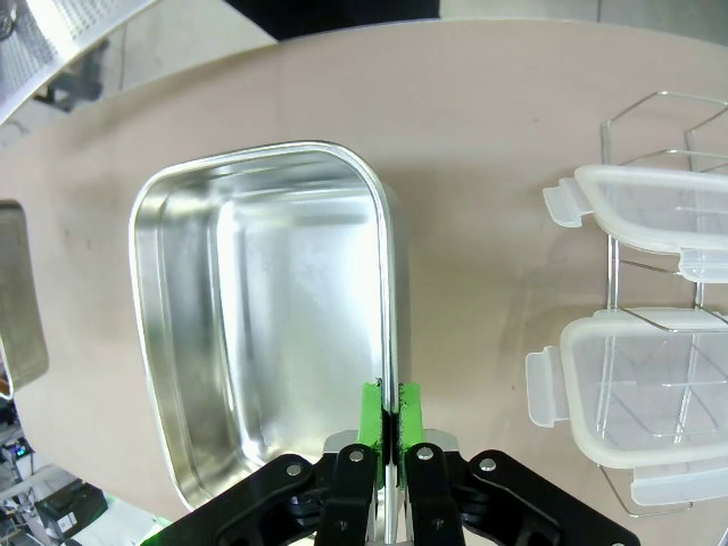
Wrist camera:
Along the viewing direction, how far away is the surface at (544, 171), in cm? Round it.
Approximately 30 centimeters.
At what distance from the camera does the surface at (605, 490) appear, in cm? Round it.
The camera is 32 centimeters from the surface at (605, 490).
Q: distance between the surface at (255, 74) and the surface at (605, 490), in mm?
approx 526 millimeters
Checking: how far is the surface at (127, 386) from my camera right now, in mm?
The surface at (127, 386) sits about 463 millimeters away.
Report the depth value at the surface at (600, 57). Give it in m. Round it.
0.27 meters, roughly.
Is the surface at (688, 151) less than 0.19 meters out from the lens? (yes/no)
no
